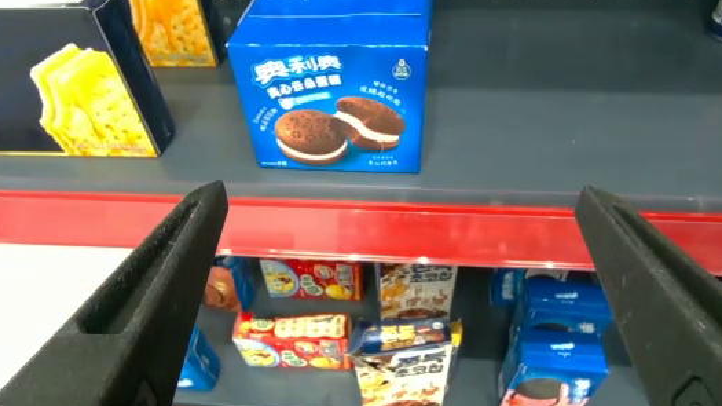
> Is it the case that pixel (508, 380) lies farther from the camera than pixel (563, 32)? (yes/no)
yes
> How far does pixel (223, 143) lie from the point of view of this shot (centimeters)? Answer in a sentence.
The camera sees pixel (223, 143) at a depth of 29.7 centimeters.
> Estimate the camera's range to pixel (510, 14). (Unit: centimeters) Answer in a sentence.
The depth of pixel (510, 14) is 43.8 centimeters.
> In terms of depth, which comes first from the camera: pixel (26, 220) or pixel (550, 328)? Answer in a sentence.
Of pixel (26, 220) and pixel (550, 328), the camera is closer to pixel (26, 220).
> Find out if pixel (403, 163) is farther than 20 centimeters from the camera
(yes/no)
yes
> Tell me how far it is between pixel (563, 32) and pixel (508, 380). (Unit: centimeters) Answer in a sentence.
The distance from pixel (563, 32) to pixel (508, 380) is 38.6 centimeters.
